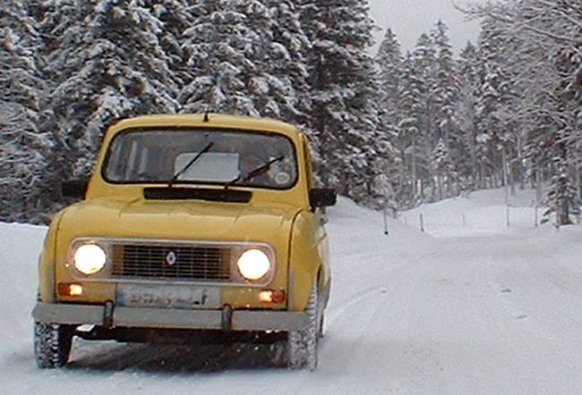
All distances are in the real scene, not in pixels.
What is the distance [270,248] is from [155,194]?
4.08ft

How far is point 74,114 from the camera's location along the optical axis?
29.5 metres

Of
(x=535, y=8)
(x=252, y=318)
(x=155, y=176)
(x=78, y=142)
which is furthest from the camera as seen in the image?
(x=78, y=142)

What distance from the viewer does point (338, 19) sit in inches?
1630

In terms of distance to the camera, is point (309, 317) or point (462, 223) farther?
point (462, 223)

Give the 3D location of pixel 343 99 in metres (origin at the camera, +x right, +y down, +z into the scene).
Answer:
(2.34, -4.37, 40.53)

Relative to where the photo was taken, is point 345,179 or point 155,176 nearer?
point 155,176

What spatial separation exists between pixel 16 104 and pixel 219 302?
84.8ft

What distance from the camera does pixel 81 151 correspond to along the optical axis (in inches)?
1143

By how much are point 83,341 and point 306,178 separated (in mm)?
2324

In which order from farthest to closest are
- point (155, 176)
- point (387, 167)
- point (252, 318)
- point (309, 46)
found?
1. point (387, 167)
2. point (309, 46)
3. point (155, 176)
4. point (252, 318)

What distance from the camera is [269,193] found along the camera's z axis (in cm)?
712

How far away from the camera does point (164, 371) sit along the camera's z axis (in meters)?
6.21

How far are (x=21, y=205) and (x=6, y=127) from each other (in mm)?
4175

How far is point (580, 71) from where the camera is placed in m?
22.7

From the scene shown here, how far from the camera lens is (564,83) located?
2681cm

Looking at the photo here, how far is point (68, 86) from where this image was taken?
94.3 feet

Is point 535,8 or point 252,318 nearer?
point 252,318

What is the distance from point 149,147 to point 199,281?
6.34ft

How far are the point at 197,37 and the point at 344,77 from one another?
10.7 meters

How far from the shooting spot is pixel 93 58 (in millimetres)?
28891

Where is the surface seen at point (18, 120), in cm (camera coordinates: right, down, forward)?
(-901, -256, 3003)

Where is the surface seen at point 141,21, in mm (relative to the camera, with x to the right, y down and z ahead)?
(-4763, -5621, 29031)
